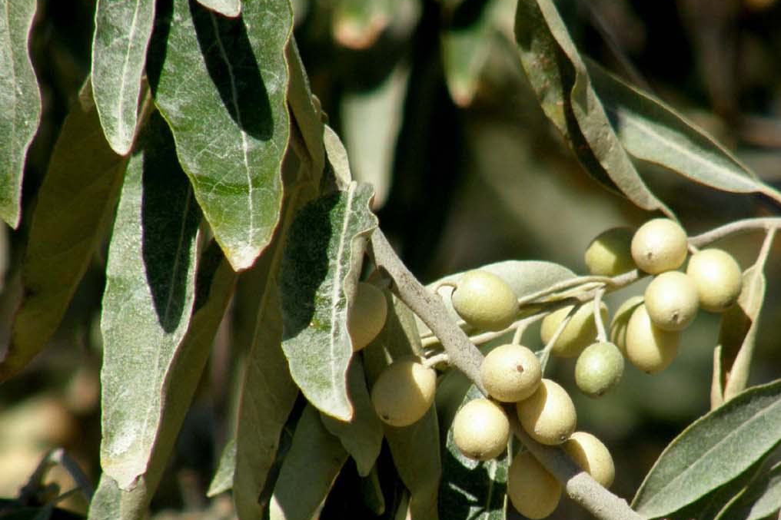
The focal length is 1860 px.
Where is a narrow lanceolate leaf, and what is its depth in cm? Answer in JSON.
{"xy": [146, 299], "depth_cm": 28.7}
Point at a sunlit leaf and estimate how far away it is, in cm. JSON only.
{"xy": [324, 293], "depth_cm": 27.8}
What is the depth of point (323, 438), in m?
0.302
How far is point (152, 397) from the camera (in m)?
0.281
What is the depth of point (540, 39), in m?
0.329
